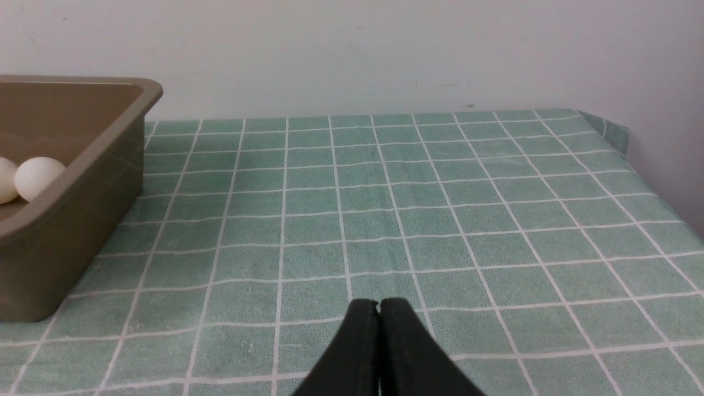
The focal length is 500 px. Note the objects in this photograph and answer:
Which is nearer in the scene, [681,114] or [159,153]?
[159,153]

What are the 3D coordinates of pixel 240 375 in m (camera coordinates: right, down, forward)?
(-0.071, 0.098, 0.290)

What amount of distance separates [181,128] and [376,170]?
23.3cm

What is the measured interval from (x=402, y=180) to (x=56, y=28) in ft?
1.277

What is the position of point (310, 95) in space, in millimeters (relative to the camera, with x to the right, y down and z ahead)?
(-61, -130, 580)

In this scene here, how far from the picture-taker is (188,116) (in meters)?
0.583

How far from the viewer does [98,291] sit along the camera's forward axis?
347mm

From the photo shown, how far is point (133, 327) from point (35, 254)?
0.072 meters

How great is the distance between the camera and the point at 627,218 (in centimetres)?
41.9

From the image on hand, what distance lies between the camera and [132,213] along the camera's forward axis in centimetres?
42.2

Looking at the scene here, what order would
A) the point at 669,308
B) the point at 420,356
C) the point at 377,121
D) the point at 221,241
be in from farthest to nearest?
the point at 377,121 > the point at 221,241 > the point at 669,308 > the point at 420,356

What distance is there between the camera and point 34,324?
1.055 feet

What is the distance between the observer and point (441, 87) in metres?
0.588

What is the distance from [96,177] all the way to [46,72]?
27.2 cm

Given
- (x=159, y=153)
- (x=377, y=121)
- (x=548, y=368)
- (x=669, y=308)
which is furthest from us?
(x=377, y=121)

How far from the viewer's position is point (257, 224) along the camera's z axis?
41.1 centimetres

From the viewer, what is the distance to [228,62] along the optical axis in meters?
0.550

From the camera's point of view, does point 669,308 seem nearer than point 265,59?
Yes

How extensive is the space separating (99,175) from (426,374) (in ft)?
1.134

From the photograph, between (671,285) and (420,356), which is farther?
(671,285)

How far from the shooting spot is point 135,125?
1.212ft

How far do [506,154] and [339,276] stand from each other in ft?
0.807

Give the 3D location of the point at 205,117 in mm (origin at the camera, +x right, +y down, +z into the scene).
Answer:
(-183, -104, 583)
